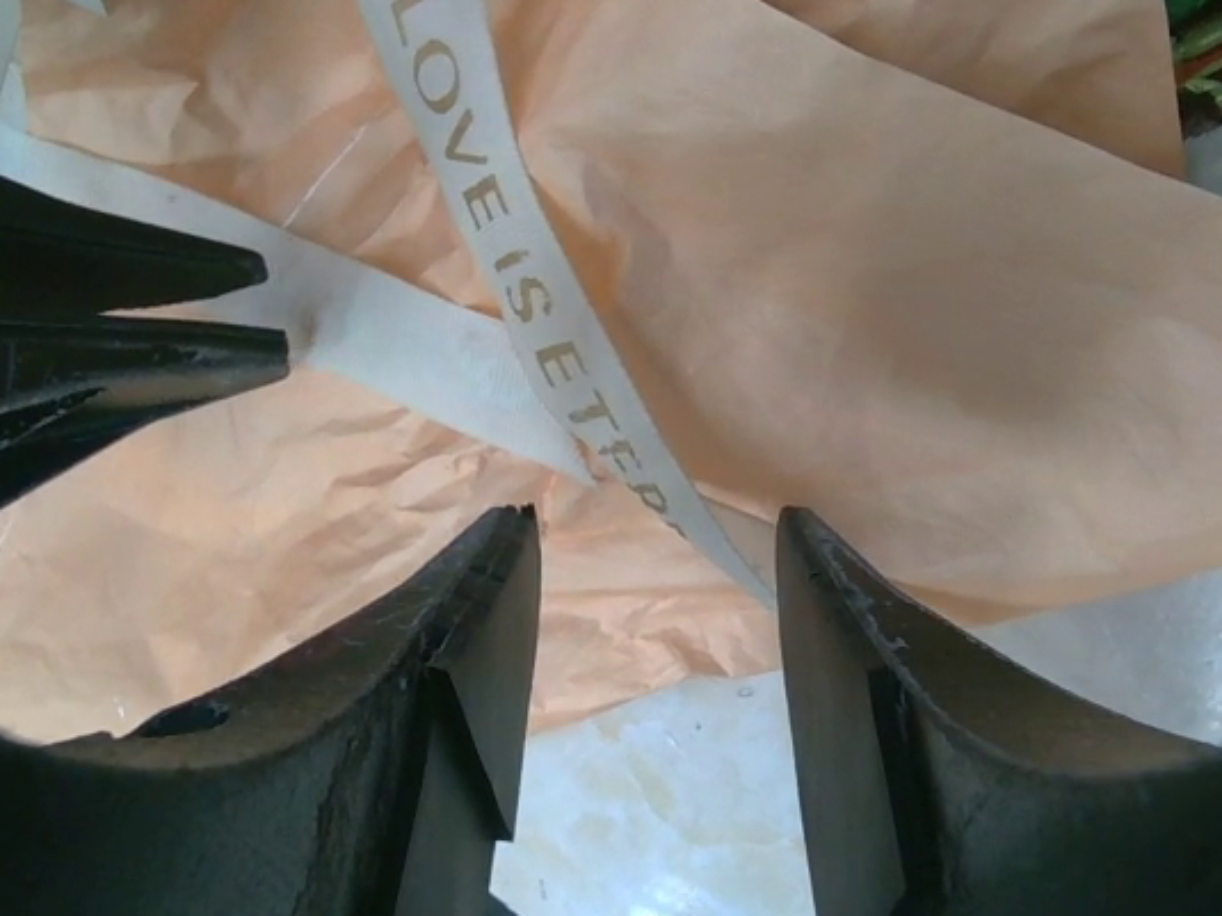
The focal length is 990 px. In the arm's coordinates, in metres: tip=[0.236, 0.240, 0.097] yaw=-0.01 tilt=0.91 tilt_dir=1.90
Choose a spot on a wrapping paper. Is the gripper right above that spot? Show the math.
Wrapping paper: pixel (1097, 384)
Where the gripper would land: (702, 507)
Offset right in the picture ≈ 0.062 m
Offset up in the picture ≈ 0.022 m
Picture right, in the arm's axes = (cos(yaw), sin(yaw)) = (cos(-0.01), sin(-0.01)) = (1.000, -0.010)
Picture up, in the arm's axes = (-sin(yaw), cos(yaw)) = (0.010, 1.000)
Move = offset right * picture right + offset up * picture up = 0.062 * (1.000, -0.010) + 0.022 * (0.010, 1.000) = (0.062, 0.021) m
New position = tip + move = (0.236, 0.240) + (0.062, 0.021) = (0.298, 0.261) m
Distance to move = sqrt(0.062^2 + 0.021^2) = 0.065 m
Lined up (within 0.02 m)? 0.065 >= 0.02, so no
